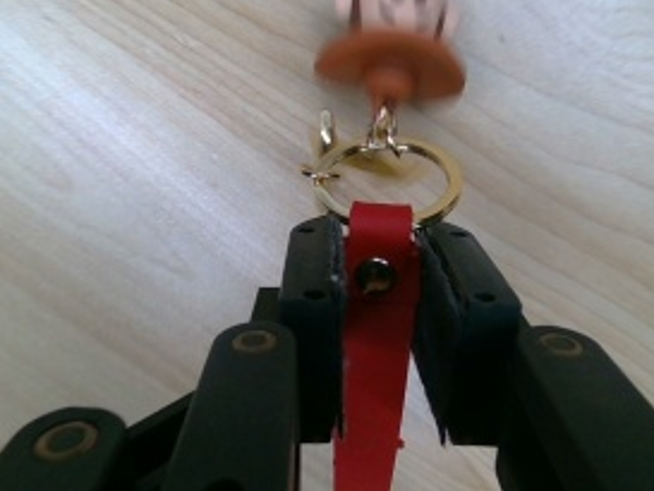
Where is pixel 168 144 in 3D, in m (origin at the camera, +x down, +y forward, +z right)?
(-0.033, 0.169, -0.051)

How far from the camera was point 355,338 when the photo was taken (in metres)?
0.103

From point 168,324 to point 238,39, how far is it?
0.329ft

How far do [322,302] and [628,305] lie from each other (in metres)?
0.150

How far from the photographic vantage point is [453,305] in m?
0.081

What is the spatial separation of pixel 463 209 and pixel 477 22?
58mm

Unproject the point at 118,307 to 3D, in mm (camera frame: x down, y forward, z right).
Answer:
(22, 186, -74)

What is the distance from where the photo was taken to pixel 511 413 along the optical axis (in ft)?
0.254

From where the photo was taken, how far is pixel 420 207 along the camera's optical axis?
17.4 cm

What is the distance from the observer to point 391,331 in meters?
0.103

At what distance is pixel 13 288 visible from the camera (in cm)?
18.5

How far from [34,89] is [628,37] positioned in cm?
18.6

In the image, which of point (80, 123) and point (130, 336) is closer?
point (80, 123)

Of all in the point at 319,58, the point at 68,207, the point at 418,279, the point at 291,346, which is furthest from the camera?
the point at 68,207

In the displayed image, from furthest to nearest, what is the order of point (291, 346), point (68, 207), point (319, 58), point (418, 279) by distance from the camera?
1. point (68, 207)
2. point (319, 58)
3. point (418, 279)
4. point (291, 346)

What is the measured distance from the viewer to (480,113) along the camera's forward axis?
0.164 m

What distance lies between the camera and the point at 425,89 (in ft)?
0.498

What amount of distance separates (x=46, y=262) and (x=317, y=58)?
0.116m

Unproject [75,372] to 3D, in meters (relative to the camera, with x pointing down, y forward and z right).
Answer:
(0.047, 0.194, -0.094)

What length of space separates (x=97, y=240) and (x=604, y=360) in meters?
0.161

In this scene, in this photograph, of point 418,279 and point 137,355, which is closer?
point 418,279

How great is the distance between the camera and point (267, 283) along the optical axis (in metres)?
0.182

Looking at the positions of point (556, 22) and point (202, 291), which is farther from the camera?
point (202, 291)
